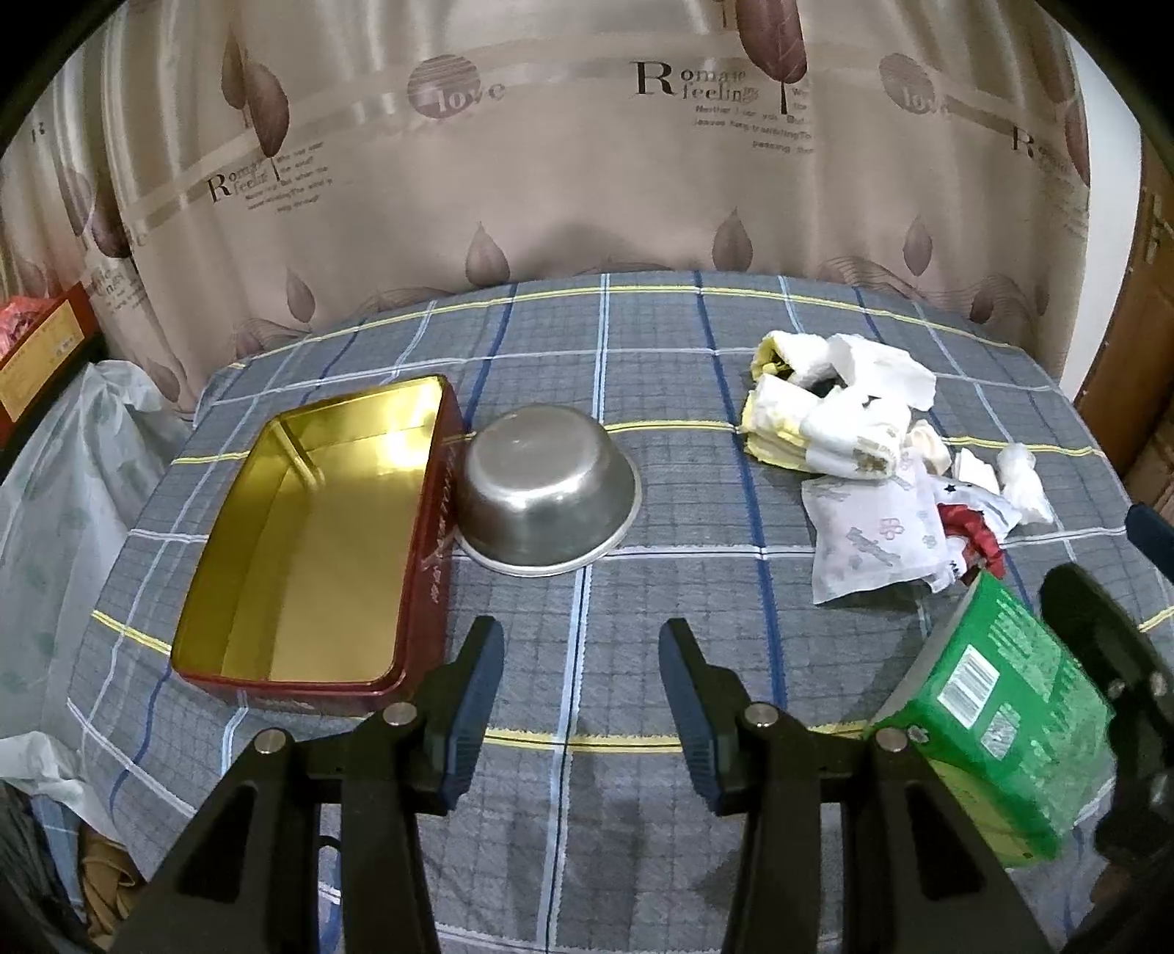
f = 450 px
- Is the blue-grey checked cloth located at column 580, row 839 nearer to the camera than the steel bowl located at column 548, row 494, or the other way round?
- the blue-grey checked cloth
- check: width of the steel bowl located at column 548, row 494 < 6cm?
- nope
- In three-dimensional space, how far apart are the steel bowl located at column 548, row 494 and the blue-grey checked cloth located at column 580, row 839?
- approx. 17.5cm
